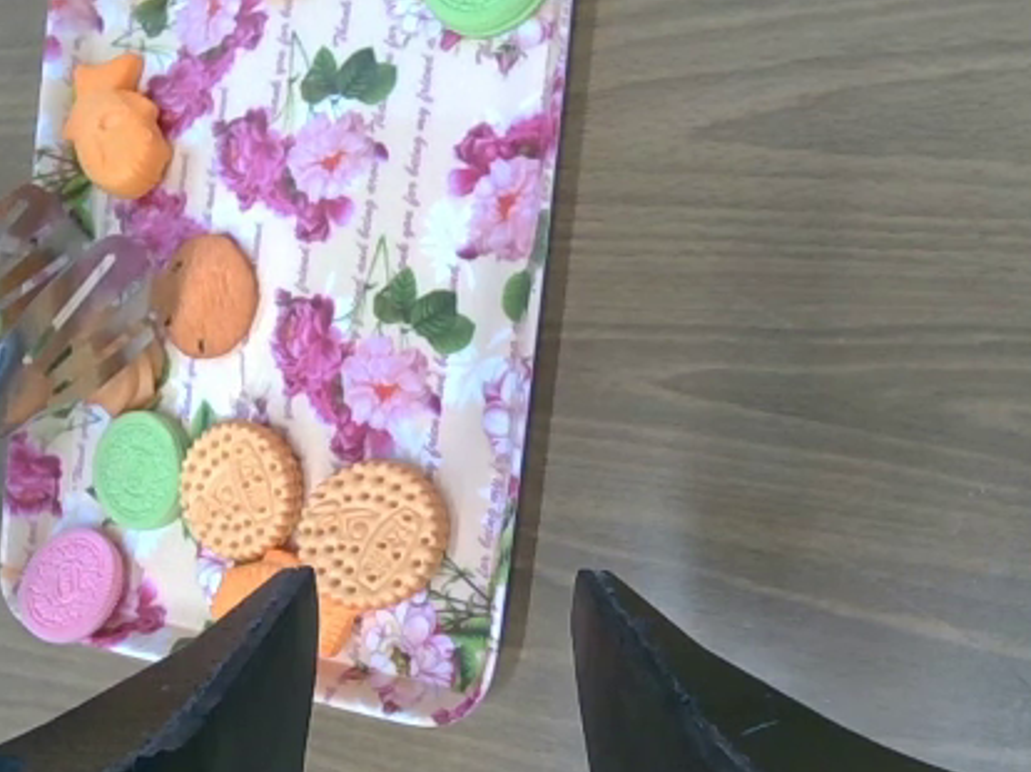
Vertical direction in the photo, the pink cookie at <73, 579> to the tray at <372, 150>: up.
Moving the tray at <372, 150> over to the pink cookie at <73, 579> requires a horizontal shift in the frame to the left.
